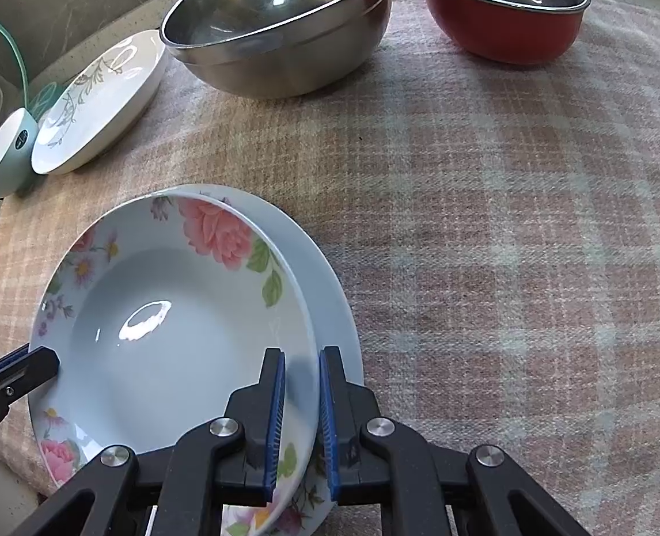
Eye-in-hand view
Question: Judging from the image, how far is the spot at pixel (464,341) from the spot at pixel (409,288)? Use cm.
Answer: ~3.4 centimetres

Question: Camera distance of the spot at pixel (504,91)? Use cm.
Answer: ~17.6 centimetres

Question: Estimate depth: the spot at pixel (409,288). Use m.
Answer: ~0.158 metres

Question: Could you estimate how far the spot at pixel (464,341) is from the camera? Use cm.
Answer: ~14.4 centimetres

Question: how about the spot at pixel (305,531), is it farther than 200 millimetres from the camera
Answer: No

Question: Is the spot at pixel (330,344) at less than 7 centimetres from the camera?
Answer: No

